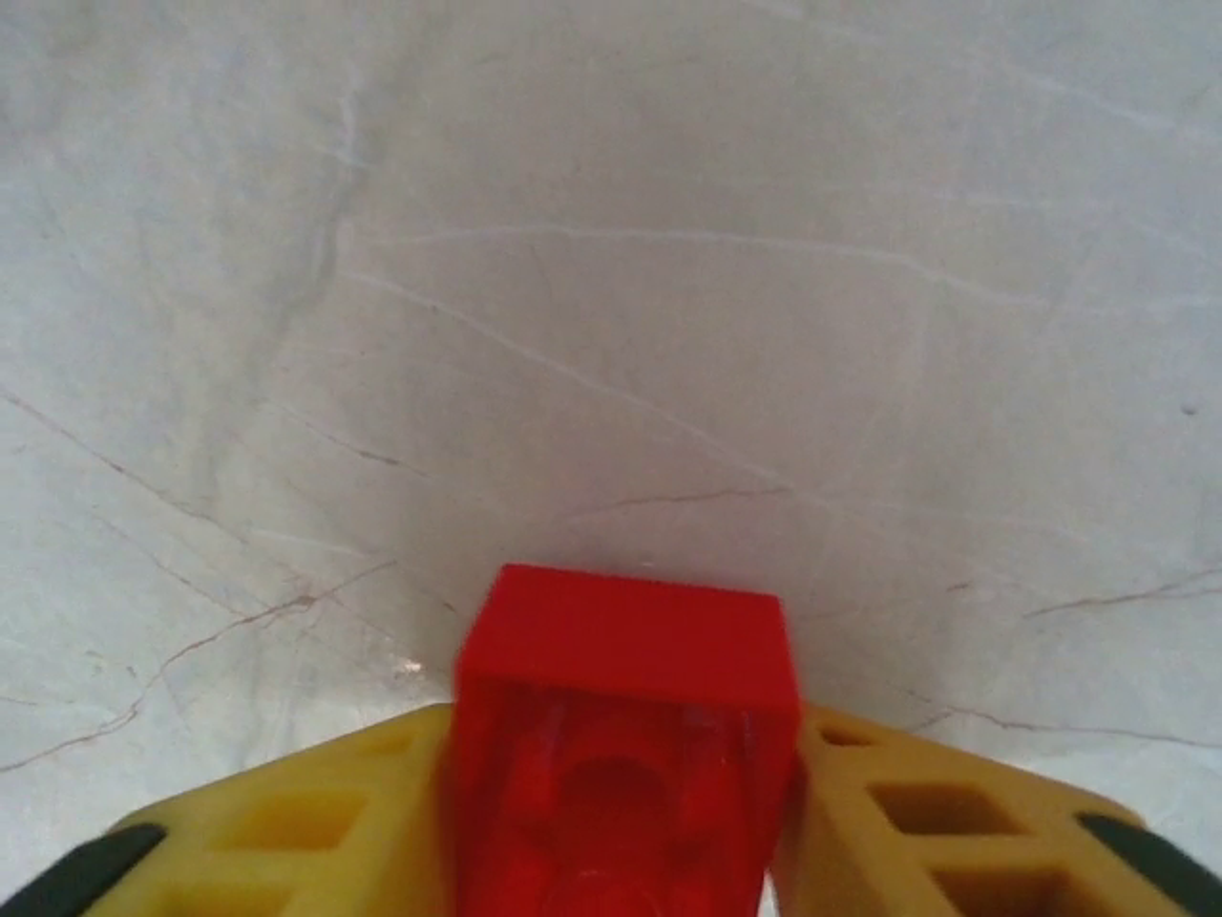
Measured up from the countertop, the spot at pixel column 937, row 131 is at 0.000 meters.
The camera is 0.079 meters above the countertop.
